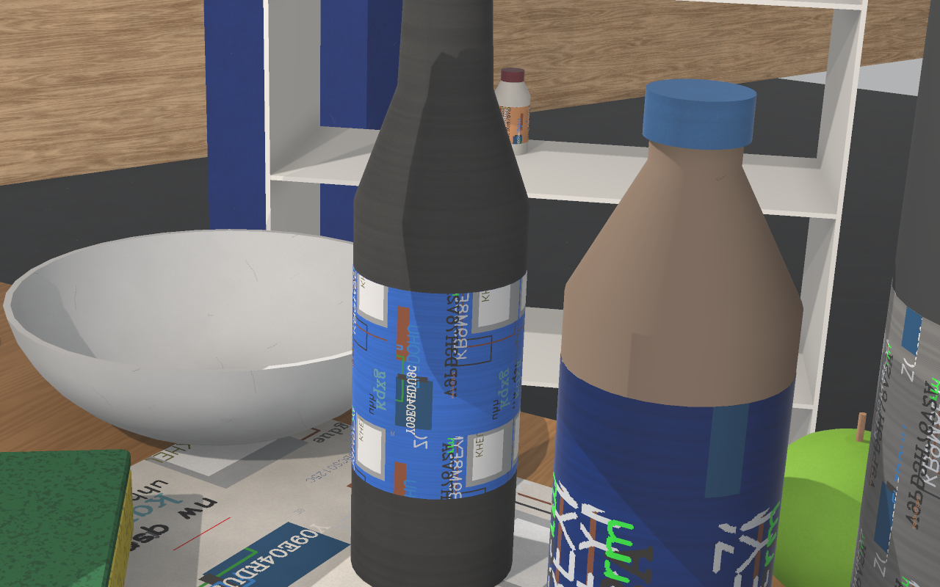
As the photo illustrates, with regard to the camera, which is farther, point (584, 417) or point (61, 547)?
point (61, 547)

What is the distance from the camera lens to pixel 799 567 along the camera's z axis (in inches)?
19.95

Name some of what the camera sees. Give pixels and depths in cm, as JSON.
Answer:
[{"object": "bowl", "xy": [195, 326], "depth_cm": 72.6}]

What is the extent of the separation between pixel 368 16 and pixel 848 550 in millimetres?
2183

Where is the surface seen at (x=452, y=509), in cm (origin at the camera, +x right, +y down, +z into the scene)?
(-0.6, 7.5, 51.3)

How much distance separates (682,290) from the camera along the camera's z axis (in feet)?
1.297

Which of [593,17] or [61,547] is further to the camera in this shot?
[593,17]

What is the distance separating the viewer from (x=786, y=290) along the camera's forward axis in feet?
1.344

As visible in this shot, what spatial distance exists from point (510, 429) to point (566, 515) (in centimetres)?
9.0

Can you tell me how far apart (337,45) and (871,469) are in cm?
230.8

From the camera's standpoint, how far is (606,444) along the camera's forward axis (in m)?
0.412

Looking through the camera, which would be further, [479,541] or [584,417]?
[479,541]

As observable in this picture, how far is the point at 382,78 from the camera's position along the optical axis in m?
2.662

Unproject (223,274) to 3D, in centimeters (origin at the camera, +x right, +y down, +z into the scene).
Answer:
(-12.2, -1.0, 73.9)

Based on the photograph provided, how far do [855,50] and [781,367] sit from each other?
4.244 feet

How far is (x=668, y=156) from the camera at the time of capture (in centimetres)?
40.1

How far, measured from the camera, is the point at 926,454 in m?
0.368

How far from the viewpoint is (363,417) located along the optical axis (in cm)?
51.5
